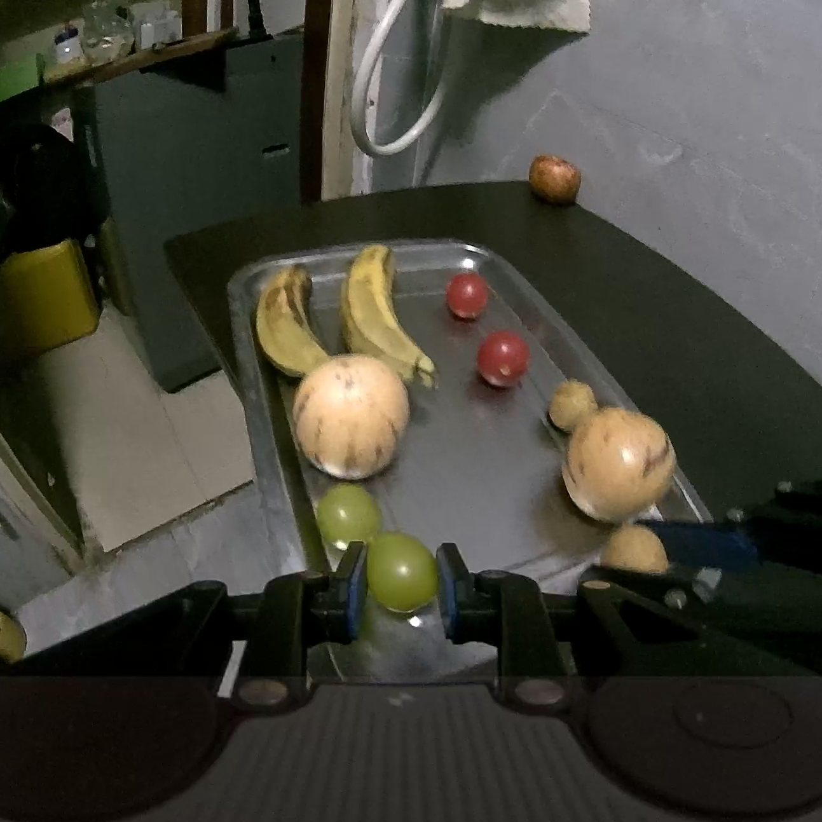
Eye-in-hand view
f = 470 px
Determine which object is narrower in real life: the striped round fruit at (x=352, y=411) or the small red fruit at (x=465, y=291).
the small red fruit
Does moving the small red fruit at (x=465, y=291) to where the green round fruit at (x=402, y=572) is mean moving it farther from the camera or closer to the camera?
closer
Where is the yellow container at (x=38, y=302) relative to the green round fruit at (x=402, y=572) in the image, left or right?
left
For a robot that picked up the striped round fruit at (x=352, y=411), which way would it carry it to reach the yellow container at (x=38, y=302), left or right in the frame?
left
